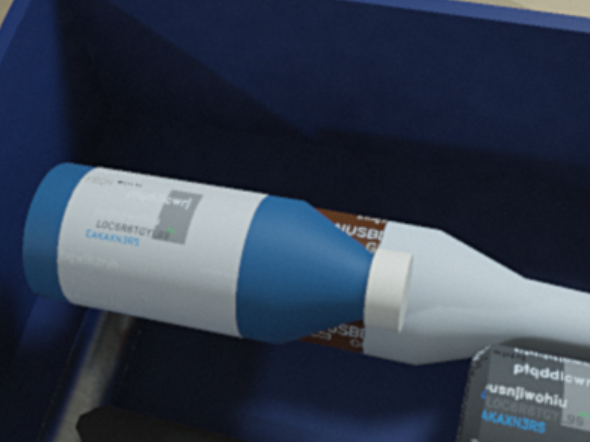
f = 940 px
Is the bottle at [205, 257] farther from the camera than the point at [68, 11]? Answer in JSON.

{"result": false}

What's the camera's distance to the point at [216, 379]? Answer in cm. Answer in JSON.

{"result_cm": 43.8}

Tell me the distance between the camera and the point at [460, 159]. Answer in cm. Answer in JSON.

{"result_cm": 47.4}

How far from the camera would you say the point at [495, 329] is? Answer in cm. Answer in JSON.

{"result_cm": 39.4}

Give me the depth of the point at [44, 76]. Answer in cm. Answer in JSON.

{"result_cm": 42.7}

